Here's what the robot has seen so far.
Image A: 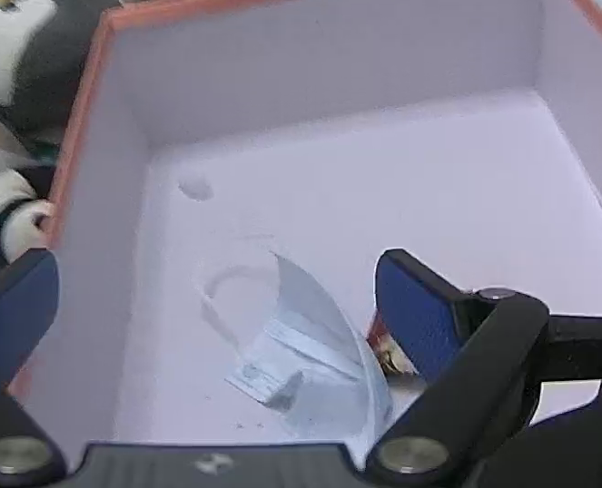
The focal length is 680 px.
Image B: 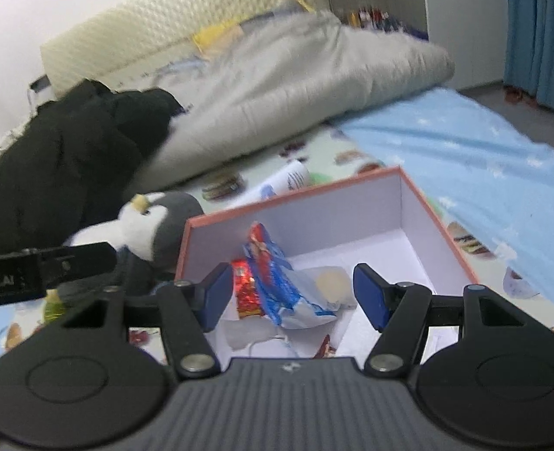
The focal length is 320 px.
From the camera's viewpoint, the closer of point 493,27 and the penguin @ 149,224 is the penguin @ 149,224.
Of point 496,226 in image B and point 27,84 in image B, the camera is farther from point 27,84 in image B.
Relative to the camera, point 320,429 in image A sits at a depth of 32.0 cm.
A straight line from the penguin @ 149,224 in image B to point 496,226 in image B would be 53.8 cm long.
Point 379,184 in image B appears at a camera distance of 41.3 cm.
